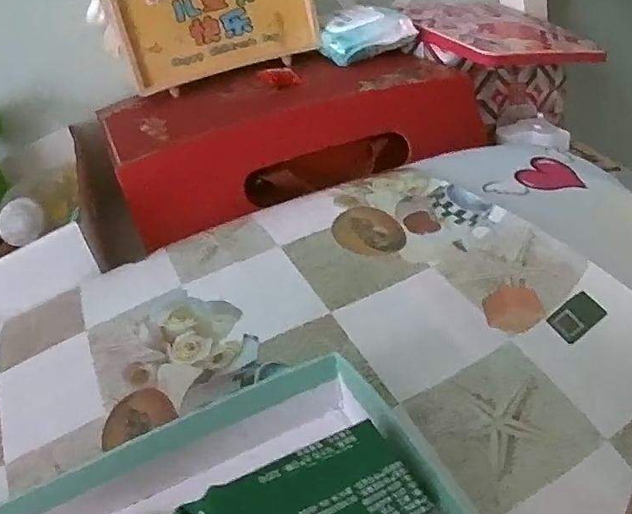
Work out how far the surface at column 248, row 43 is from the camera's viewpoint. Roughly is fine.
about 20 inches
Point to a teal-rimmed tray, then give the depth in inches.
column 114, row 467, 7 inches
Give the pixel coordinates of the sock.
I don't see any sock in this image.
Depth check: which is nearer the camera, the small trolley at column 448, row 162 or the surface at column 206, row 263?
I don't see a small trolley.
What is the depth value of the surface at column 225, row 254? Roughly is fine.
about 12 inches
